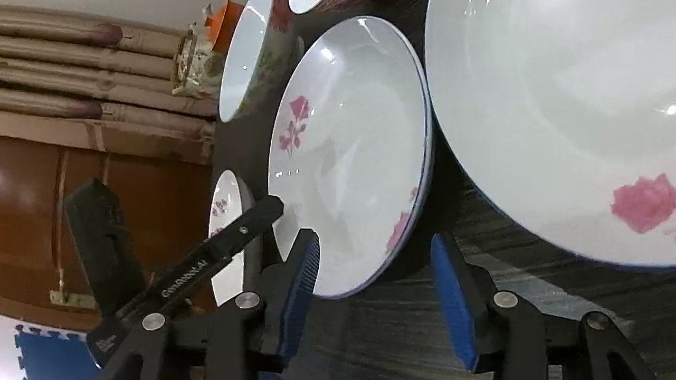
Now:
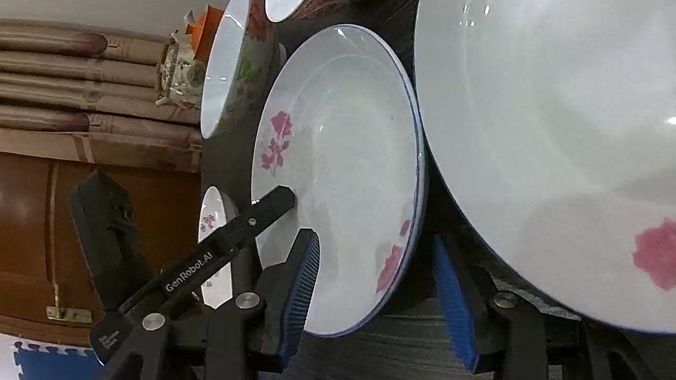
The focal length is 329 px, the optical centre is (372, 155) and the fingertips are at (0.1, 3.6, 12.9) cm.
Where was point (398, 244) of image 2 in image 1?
[405, 210]
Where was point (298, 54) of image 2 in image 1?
[317, 45]
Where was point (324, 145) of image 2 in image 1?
[341, 126]
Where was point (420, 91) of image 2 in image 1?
[431, 72]
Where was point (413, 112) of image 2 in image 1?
[426, 91]
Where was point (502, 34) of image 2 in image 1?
[502, 27]
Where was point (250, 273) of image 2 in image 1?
[261, 259]
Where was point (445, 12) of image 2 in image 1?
[452, 8]
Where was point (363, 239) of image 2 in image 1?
[374, 209]
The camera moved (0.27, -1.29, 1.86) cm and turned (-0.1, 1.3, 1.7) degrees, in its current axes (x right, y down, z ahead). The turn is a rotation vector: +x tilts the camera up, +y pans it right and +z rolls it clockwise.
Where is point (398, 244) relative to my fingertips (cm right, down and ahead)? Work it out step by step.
Match in image 1: (405, 210)
Lens distortion: small
Without the rotation = (405, 210) rotated by (0.1, -1.3, -1.7) degrees = (399, 208)
Disparity in y = 208 - 244 = -36 px
Pixels from centre = 208 - 155 = 53 px
Depth = (focal length * move down - pixels from centre * move ahead) / disparity = (329 * (-1.29) - 53 * 1.86) / (-36) = (-424.41 - 98.58) / (-36) = -522.99 / (-36) = 14.5 cm
Right of the camera = (x - centre x) * depth / focal length = (398 - 372) * 14.5 / 329 = 1.1 cm
Down from the camera = (y - centre y) * depth / focal length = (244 - 155) * 14.5 / 329 = 3.9 cm
Offset = (right, down, depth) - fingertips = (1.1, 3.9, 14.5) - (0.1, 3.6, 12.9) = (1.0, 0.3, 1.6) cm
Between the fingers? maybe
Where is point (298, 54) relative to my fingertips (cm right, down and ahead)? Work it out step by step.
Match in image 1: (317, 45)
Lens distortion: small
Without the rotation = (317, 45) rotated by (0.1, -1.3, -1.7) degrees = (306, 46)
Disparity in x = 306 - 298 = 8 px, too small to triangulate
Estimated depth: about 20.5 cm
Right of the camera: about -4.9 cm
Down from the camera: about -6.6 cm
Offset = (right, down, depth) - fingertips = (-4.9, -6.6, 20.5) - (0.1, 3.6, 12.9) = (-5.0, -10.2, 7.6) cm
Between the fingers? no
